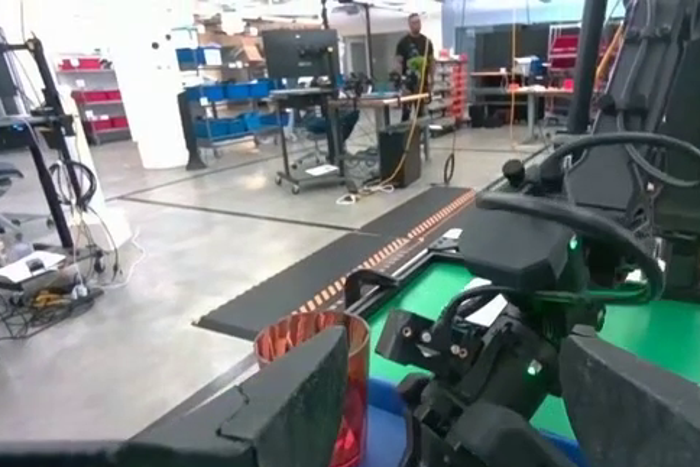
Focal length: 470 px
How far forward until the jaws are level with the translucent reddish-brown textured plastic cup? Answer: ~29.3 cm
left or right to line up w/ the translucent reddish-brown textured plastic cup? Answer: left
